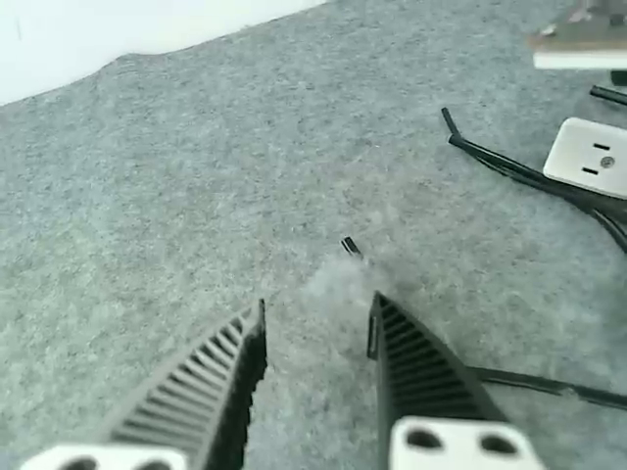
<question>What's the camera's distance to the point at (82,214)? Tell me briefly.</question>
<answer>28.7 cm from the camera.</answer>
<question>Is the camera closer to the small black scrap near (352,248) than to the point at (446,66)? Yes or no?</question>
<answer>Yes</answer>
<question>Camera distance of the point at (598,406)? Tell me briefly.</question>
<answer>16.7 cm from the camera.</answer>
